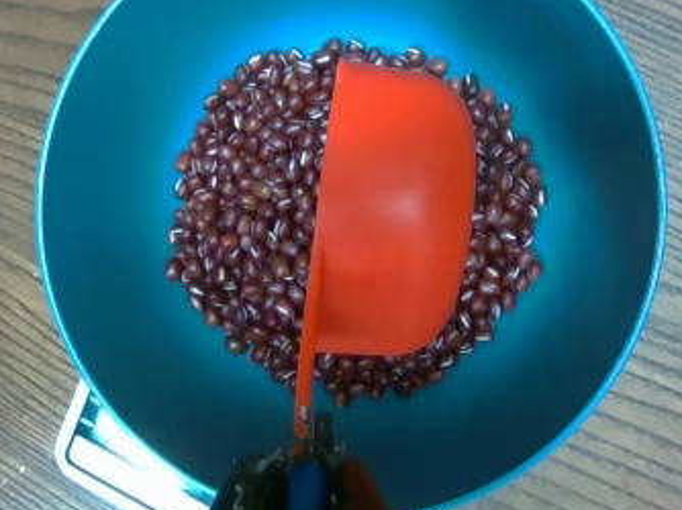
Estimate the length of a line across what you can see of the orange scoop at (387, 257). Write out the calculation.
Real size ~ 2.8 cm
Opposite edges: (313, 249), (461, 266)
Apparent size = sqrt((461 - 313)**2 + (266 - 249)**2) = 149 px
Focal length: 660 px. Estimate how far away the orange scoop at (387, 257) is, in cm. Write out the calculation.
Depth = focal length * real size / apparent size = 660 * 2.8 / 149 = 12.4 cm
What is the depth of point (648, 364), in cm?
25.8
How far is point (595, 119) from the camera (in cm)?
18.3
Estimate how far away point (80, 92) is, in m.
0.188
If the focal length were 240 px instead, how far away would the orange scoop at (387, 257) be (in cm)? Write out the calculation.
Depth = focal length * real size / apparent size = 240 * 2.8 / 149 = 4.5 cm
